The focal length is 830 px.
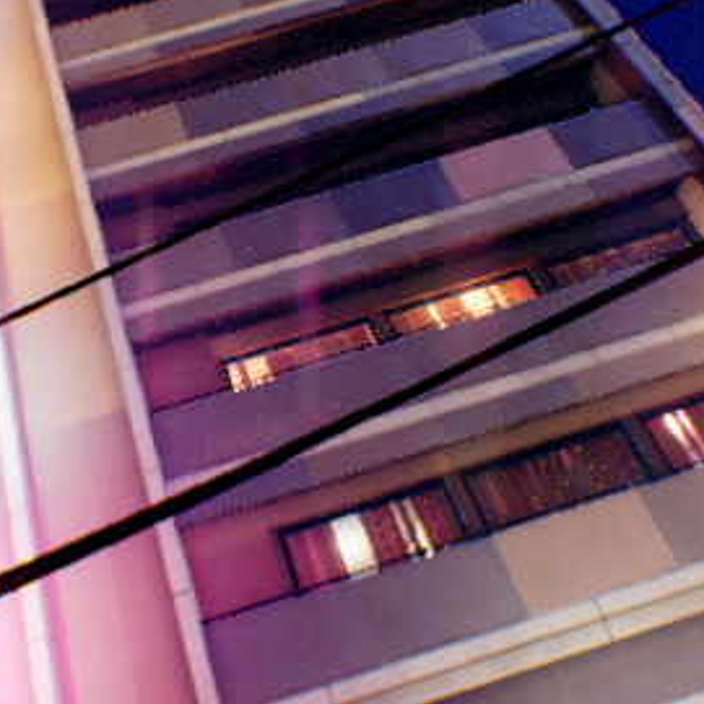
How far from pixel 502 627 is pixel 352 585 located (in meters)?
1.89

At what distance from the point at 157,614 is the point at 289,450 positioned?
914cm

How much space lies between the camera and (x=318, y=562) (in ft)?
42.7

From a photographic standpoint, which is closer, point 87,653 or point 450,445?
point 87,653

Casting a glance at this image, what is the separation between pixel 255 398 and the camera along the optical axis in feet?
40.9

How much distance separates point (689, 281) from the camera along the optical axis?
13654 mm

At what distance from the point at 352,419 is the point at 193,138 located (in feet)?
43.1

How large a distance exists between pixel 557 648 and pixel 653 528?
205 centimetres

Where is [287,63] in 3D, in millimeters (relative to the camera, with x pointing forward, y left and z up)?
(17863, 1482, 6407)

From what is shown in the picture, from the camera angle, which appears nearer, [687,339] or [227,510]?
[227,510]

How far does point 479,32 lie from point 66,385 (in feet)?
34.1

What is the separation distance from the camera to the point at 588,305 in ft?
9.88

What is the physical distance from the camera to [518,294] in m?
15.5

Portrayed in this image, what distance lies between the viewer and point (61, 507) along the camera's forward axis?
1171 centimetres

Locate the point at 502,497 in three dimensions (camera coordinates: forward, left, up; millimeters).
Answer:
(13655, -2205, -2170)

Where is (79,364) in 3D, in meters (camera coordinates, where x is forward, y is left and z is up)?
(12.82, 4.39, -0.17)

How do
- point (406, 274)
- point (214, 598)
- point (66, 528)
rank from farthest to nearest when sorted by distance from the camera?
point (406, 274) → point (214, 598) → point (66, 528)

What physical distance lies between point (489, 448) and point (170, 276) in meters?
5.78

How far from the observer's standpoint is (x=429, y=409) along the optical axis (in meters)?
12.5

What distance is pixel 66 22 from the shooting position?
725 inches

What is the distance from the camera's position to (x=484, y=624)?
1109cm

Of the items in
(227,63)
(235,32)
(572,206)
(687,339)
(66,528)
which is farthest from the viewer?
(227,63)

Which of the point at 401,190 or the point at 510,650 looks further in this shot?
the point at 401,190
